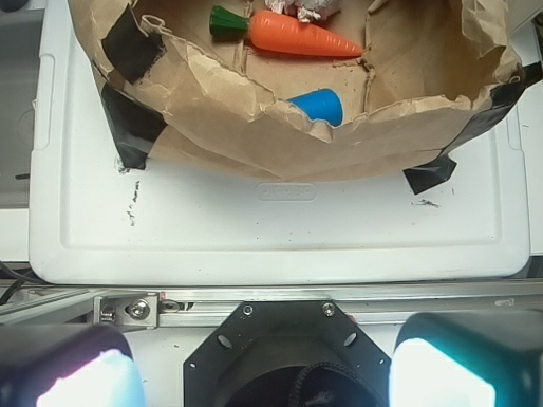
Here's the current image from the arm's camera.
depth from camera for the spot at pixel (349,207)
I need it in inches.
11.1 in.

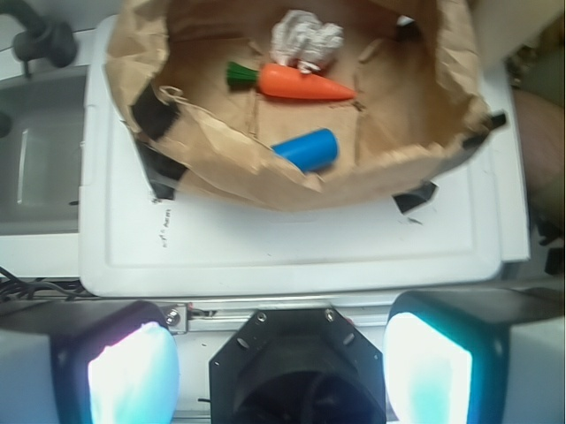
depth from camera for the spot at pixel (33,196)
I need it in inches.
12.3 in.

